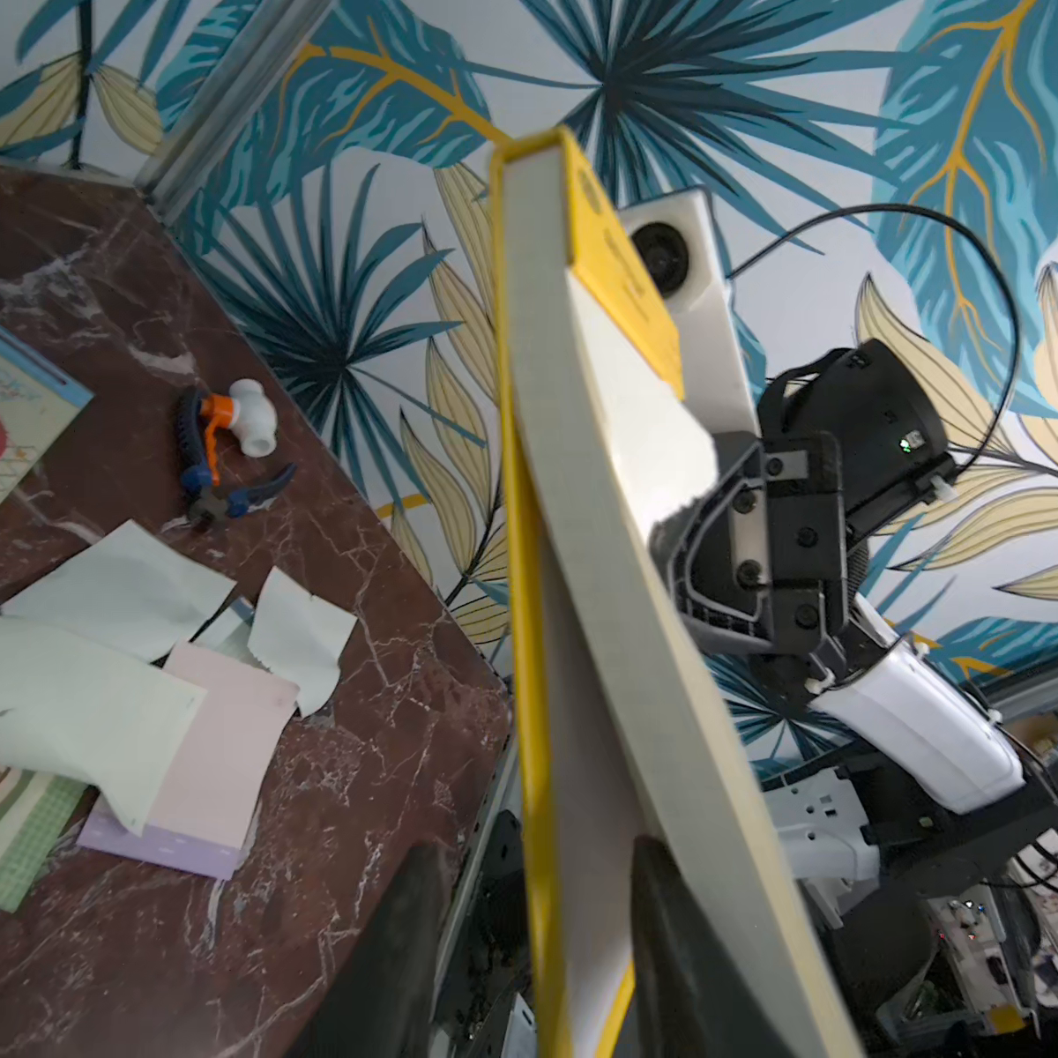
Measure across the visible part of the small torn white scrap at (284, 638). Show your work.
Actual span ≈ 8.7 cm
Opposite edges: (253, 620), (339, 671)
Span in the image = √((339 − 253)² + (671 − 620)²) = 100 px
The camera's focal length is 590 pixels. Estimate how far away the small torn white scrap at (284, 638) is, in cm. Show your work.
Distance = focal length × actual span ÷ span in the image = 590 × 8.7 ÷ 100 = 51.3 cm
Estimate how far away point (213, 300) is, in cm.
66.2
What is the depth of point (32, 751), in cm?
32.5
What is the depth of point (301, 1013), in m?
0.385
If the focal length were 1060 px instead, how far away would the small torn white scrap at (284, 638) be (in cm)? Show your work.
Distance = focal length × actual span ÷ span in the image = 1060 × 8.7 ÷ 100 = 92.2 cm
